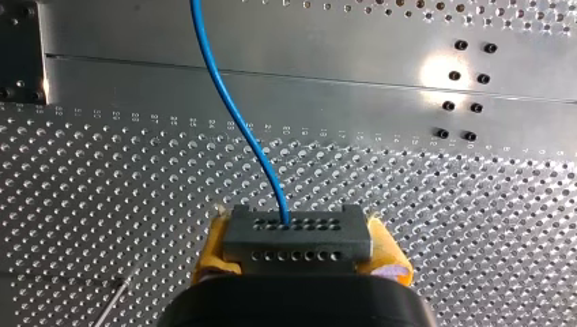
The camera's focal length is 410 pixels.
Give me the depth of pixel x=520, y=33. I'd estimate 409 mm.
How far does pixel x=448, y=303 lie from the point of view of this shot? 507 mm.
Is pixel x=422, y=271 further away from the camera than pixel x=227, y=56? yes
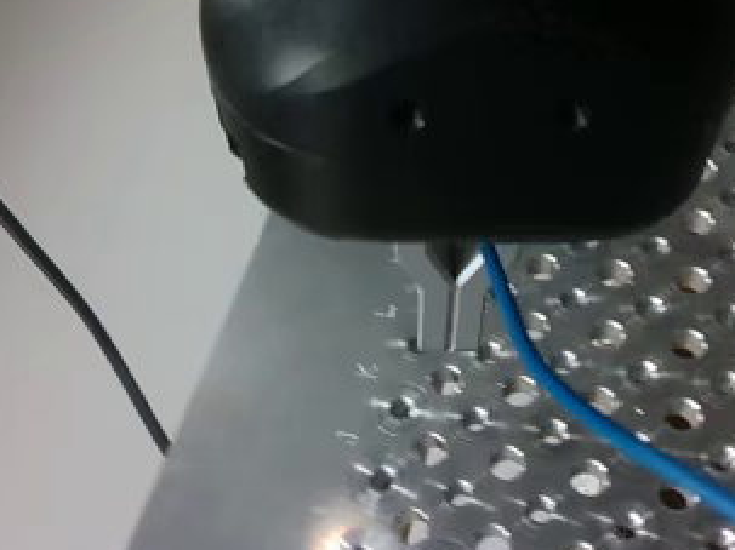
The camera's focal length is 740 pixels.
Give me the depth of pixel x=452, y=369. I'd estimate 201 mm.
How far does pixel x=204, y=86 lie from the point of view of this shot? 299 mm.
Is pixel x=151, y=129 further away from the camera than pixel x=534, y=258? yes
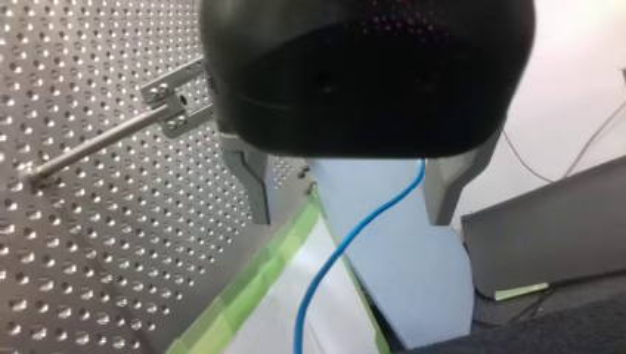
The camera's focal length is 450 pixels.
Give me the depth of pixel x=523, y=195. I'd estimate 1327 mm.
How far does pixel x=386, y=180 lie from the point of view of this shot? 1027 mm.
Is pixel x=80, y=49 further away from the camera than pixel x=383, y=291? no
